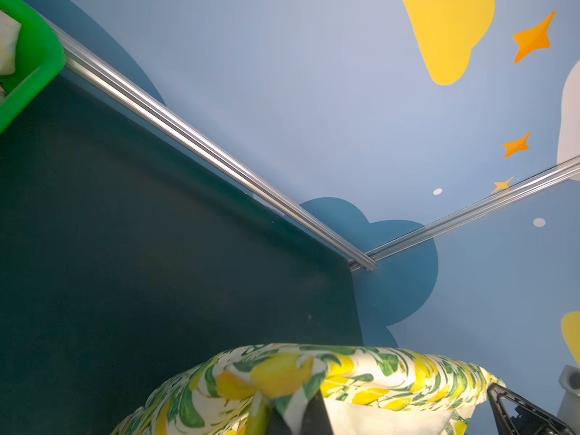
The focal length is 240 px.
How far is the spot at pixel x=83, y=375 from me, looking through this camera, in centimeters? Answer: Around 30.2 centimeters.
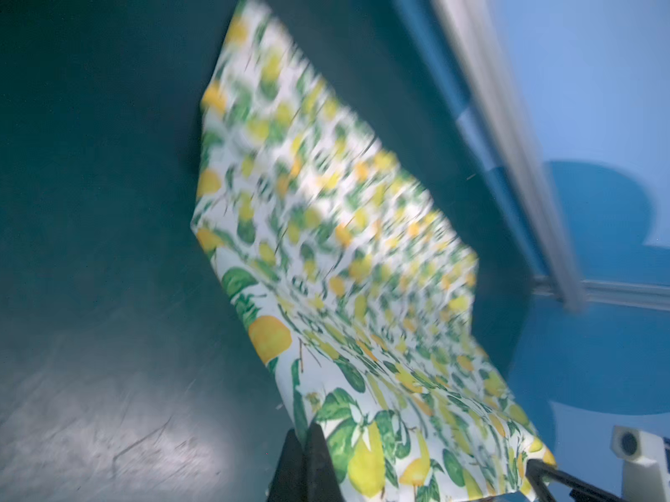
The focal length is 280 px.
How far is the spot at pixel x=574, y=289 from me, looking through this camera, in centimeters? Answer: Around 66.6 centimeters.
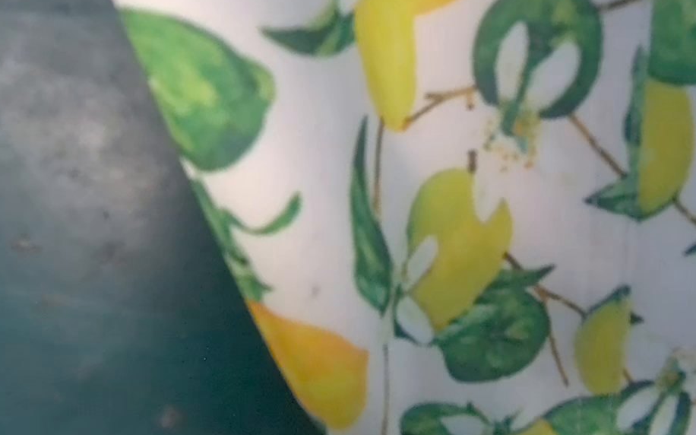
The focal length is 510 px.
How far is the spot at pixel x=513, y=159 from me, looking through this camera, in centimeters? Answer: Around 7.9 centimeters.
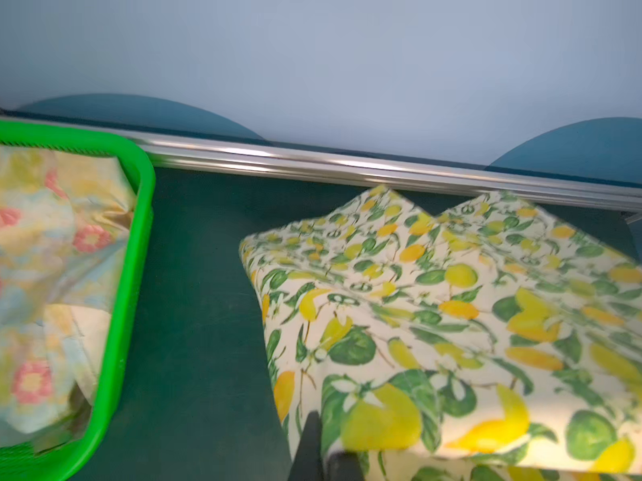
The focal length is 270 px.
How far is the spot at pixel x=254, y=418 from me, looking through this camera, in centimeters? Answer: Around 35.6 centimeters.
